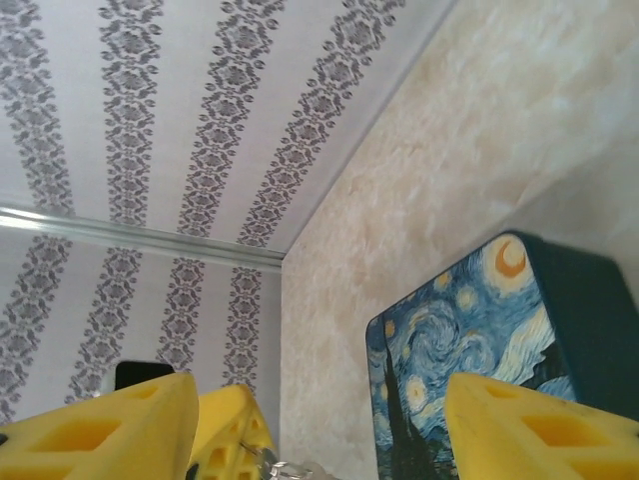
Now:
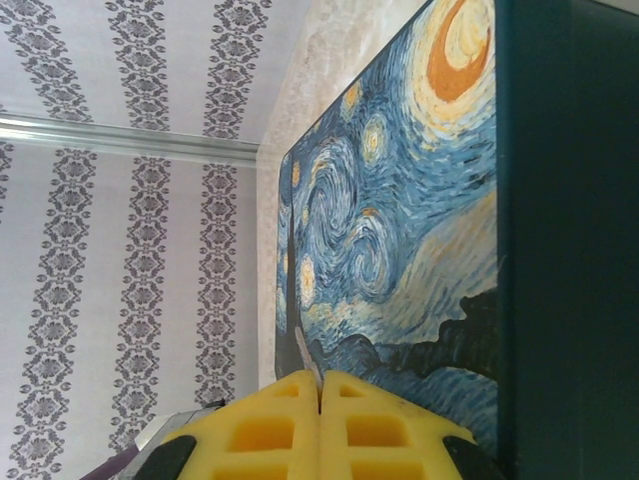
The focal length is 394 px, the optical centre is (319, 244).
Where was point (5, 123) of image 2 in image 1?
[70, 223]
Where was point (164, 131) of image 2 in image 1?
[203, 237]
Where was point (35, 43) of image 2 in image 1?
[126, 165]
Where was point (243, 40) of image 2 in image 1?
[291, 172]
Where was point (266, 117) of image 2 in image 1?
[294, 231]
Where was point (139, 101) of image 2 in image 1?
[191, 212]
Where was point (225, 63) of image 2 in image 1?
[272, 188]
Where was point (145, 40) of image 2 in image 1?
[214, 168]
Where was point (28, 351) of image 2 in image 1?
hidden
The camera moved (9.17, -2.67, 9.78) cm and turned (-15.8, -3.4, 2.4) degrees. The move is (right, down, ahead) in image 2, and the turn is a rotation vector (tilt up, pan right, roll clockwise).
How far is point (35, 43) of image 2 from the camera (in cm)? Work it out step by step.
In image 1: (126, 165)
Lens distortion: small
With the camera's turn undone = (126, 165) rotated by (15.8, 3.4, -2.4) degrees = (132, 55)
Parallax in x = 132 − 35 = 97 px
Pixels from centre = 132 − 319 = -187 px
Depth = (focal length × move right − pixels from centre × move ahead) / parallax = (394 × 9.17 − (-187) × 9.78) / 97 = (3612.98 − (-1828.86)) / 97 = 5441.84 / 97 = 56.1 cm
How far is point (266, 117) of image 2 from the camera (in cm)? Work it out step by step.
In image 1: (294, 231)
Lens distortion: small
With the camera's turn undone = (294, 231) rotated by (15.8, 3.4, -2.4) degrees = (314, 119)
Parallax in x = 314 − 266 = 48 px
Pixels from centre = 314 − 319 = -5 px
Depth = (focal length × move right − pixels from centre × move ahead) / parallax = (394 × 9.17 − (-5) × 9.78) / 48 = (3612.98 − (-48.9)) / 48 = 3661.88 / 48 = 76.3 cm
